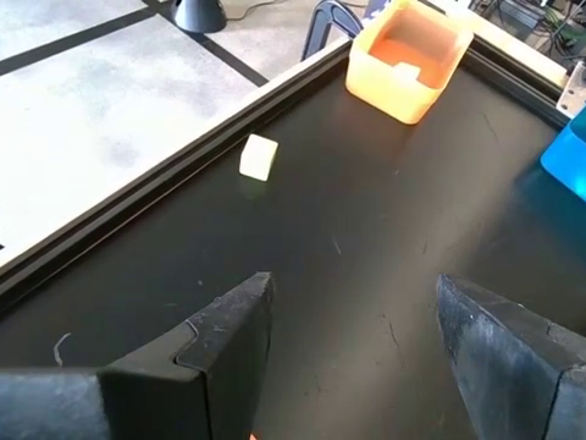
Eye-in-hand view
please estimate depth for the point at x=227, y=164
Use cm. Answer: Approximately 42.8 centimeters
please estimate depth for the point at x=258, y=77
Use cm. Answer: Approximately 180.8 centimeters
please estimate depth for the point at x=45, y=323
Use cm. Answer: Approximately 31.4 centimeters
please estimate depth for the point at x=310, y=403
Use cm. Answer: Approximately 31.1 centimeters
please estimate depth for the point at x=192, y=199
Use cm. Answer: Approximately 39.6 centimeters
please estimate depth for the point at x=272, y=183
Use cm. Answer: Approximately 42.4 centimeters
